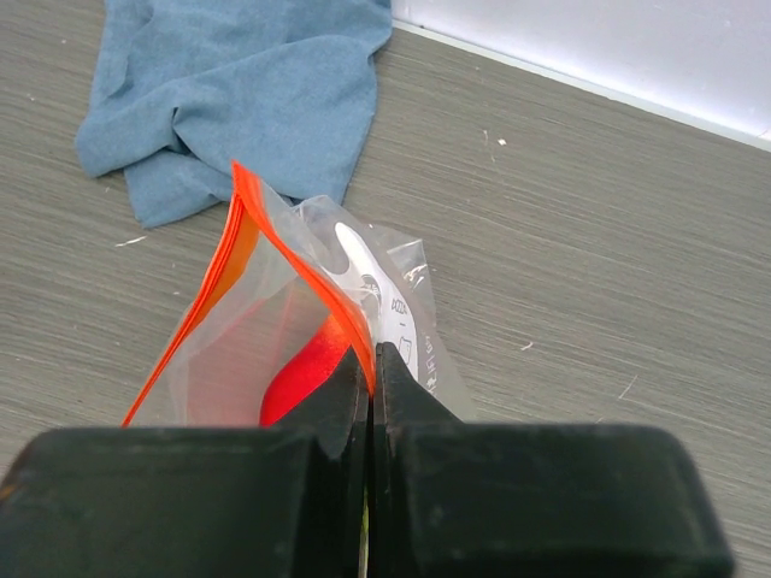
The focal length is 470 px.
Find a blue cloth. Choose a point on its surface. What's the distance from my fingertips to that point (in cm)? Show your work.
Where the fingertips would meet: pixel (372, 351), depth ≈ 14.9 cm
Blue cloth: pixel (207, 83), depth ≈ 40.5 cm
Ahead = object depth - fingertip depth = 40.5 - 14.9 = 25.6 cm
Right of the fingertips ≈ -14.6 cm
Down from the fingertips ≈ -20.0 cm
Total distance = sqrt(ahead^2 + right^2 + down^2) = sqrt(25.6^2 + (-14.6)^2 + (-20.0)^2) = 35.6 cm
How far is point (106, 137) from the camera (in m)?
0.380
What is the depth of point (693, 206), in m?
0.475
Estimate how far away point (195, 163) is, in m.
0.386
